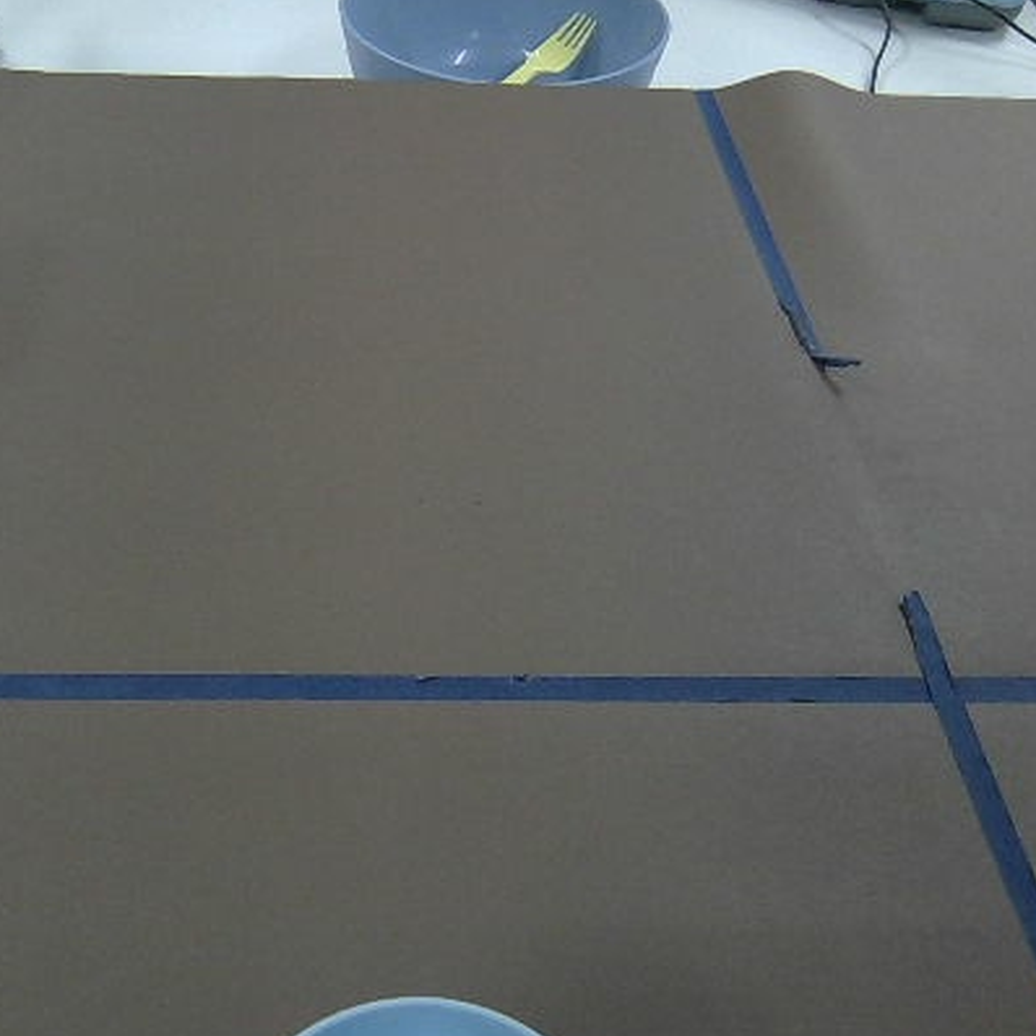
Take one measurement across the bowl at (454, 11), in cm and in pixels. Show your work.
Real size ≈ 19.5 cm
Edge pixels: (341, 10), (667, 19)
Size in the image = √((667 - 341)² + (19 - 10)²) = 326 px
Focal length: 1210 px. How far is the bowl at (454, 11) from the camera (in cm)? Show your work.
Distance from the camera = focal length × real size / size in the image = 1210 × 19.5 / 326 = 72.4 cm
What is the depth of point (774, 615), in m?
0.405
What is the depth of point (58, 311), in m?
0.500
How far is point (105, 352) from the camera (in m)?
0.483
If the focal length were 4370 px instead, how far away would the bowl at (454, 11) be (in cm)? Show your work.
Distance from the camera = focal length × real size / size in the image = 4370 × 19.5 / 326 = 261.4 cm
